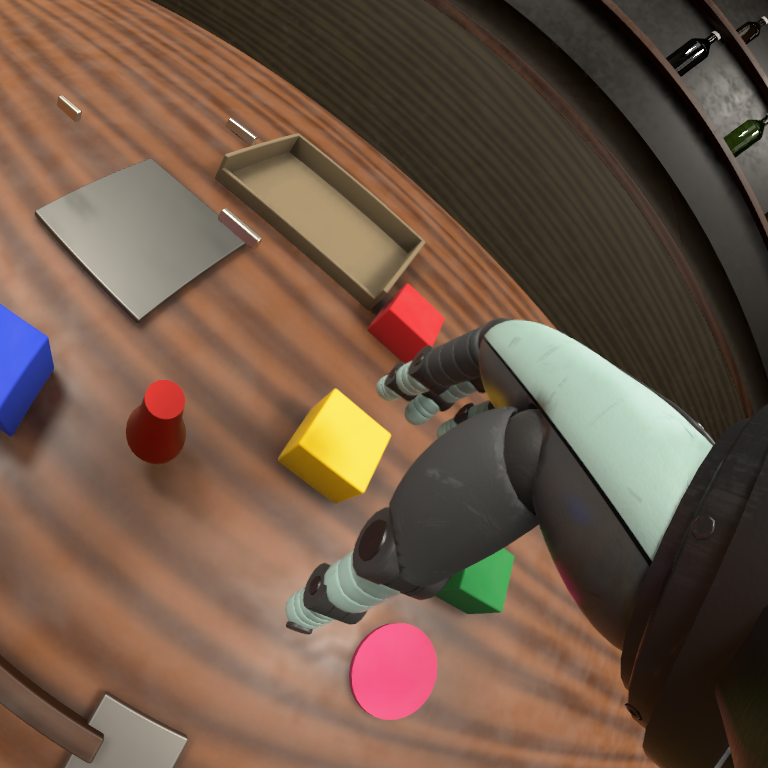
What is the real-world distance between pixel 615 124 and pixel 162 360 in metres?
1.821

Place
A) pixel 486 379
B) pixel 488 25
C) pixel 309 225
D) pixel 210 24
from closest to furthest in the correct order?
pixel 486 379
pixel 309 225
pixel 488 25
pixel 210 24

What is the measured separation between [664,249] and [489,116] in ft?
3.283

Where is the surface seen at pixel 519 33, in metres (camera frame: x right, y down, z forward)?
(0.554, -1.434, 1.087)

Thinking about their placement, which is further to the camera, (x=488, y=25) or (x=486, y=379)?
(x=488, y=25)

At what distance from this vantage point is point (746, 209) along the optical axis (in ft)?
3.354

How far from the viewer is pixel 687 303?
1.528 meters

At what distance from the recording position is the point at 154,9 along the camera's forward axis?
1.499ft

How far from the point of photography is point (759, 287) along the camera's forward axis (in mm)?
1177

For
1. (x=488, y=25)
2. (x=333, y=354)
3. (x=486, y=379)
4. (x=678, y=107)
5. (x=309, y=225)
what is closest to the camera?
(x=486, y=379)

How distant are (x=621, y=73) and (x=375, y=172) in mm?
1268

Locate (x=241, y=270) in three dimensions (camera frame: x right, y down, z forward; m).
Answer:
(-0.127, -0.101, 0.326)

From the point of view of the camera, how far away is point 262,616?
21.2 centimetres

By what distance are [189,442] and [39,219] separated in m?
0.229

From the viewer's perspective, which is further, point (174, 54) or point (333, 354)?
point (174, 54)

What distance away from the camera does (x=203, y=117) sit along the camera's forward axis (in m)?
0.389

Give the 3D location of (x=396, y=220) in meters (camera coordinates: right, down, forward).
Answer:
(0.016, -0.207, 0.469)

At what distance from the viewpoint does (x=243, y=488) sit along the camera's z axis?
0.809ft

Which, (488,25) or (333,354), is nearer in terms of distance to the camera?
(333,354)

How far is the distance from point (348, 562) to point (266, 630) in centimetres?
16.1

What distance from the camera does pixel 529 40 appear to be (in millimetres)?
1094

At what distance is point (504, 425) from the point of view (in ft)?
0.253

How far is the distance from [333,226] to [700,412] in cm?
246.8
